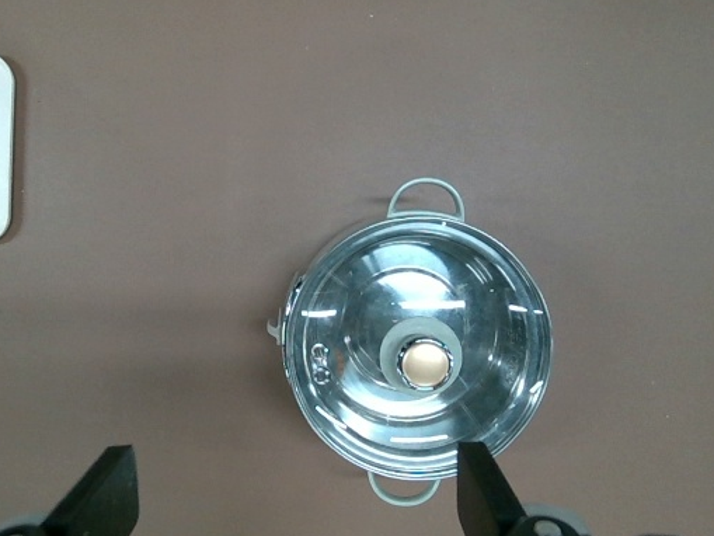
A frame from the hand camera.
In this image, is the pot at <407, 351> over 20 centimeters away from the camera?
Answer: Yes
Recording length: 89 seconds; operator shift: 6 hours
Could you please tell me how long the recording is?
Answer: The recording is 89 seconds long.
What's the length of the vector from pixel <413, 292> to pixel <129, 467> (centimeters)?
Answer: Roughly 46.2 centimeters.
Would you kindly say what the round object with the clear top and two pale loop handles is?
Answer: A pot with a lid
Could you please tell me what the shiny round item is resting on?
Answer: The pot is on a plain brown surface.
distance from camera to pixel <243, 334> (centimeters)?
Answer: About 62.6 centimeters from the camera.
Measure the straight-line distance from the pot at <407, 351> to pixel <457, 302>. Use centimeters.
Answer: Estimated: 16.5 centimeters.
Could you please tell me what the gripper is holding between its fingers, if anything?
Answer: Nothing
